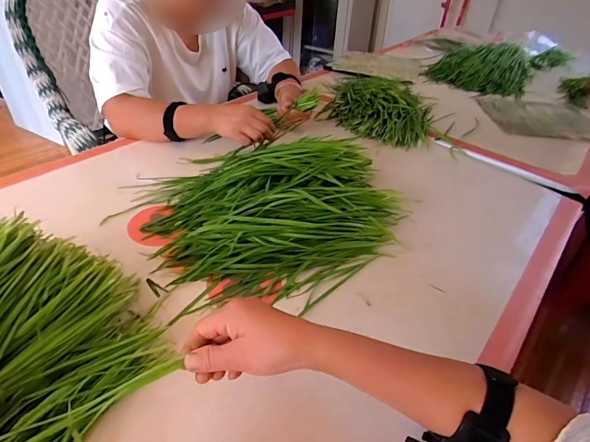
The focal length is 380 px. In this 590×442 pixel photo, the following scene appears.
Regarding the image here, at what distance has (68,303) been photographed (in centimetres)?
39.3

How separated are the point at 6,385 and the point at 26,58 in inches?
46.46

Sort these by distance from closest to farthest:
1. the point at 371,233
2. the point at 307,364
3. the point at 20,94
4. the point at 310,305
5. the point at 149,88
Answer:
the point at 307,364 < the point at 310,305 < the point at 371,233 < the point at 149,88 < the point at 20,94

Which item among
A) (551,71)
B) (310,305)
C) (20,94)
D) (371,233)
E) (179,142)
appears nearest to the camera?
(310,305)

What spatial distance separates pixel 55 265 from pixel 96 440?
0.590 feet

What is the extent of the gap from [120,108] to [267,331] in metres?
0.658

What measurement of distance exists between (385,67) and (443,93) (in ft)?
0.714

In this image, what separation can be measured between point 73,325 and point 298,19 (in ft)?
8.338

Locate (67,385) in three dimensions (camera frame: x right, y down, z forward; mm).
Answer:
(-214, 154, 358)

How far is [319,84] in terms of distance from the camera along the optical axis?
44.88 inches

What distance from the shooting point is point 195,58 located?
948 mm

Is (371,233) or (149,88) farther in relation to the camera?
(149,88)

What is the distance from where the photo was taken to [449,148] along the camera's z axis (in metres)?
0.798

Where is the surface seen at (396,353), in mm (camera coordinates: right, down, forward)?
(86, 113, 325)

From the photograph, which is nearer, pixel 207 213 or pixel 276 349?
pixel 276 349

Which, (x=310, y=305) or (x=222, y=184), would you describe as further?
(x=222, y=184)

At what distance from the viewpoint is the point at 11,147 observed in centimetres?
227.7

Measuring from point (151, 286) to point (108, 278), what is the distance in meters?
0.075

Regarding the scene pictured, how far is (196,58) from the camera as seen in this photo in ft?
3.121

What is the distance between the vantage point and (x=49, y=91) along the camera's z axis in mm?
1154

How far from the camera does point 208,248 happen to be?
0.525 meters

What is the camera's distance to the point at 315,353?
12.13 inches

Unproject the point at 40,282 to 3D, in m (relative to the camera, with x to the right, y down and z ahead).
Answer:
(-0.262, 0.063, 0.392)
